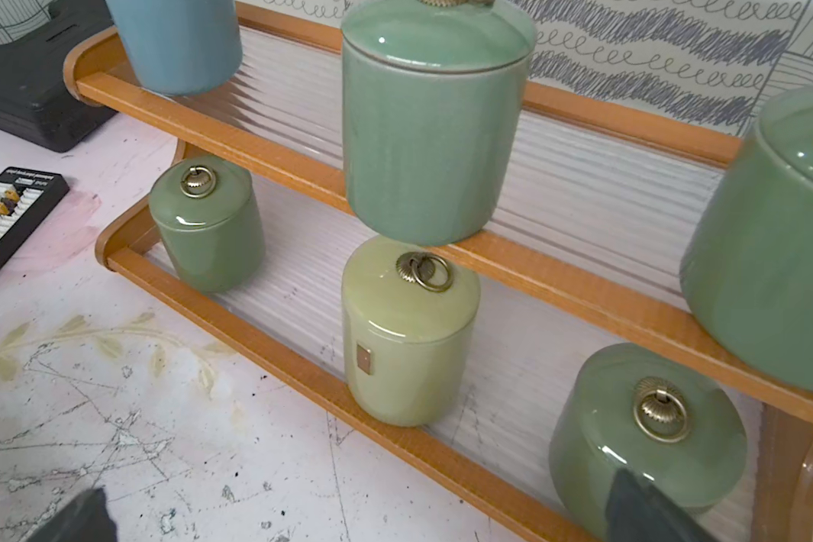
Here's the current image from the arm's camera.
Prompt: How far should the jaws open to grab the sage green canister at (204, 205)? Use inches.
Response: 2.7 inches

